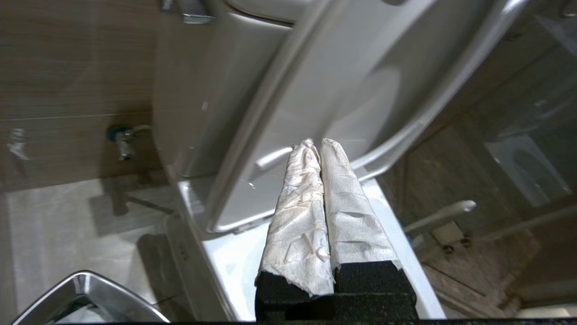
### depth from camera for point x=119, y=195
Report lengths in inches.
31.9

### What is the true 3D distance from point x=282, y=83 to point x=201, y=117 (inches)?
4.5

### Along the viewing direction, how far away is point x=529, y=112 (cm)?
103.3

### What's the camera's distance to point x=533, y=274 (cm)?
128.2

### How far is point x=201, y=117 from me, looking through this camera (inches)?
12.5

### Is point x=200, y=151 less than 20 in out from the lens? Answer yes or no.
Yes.

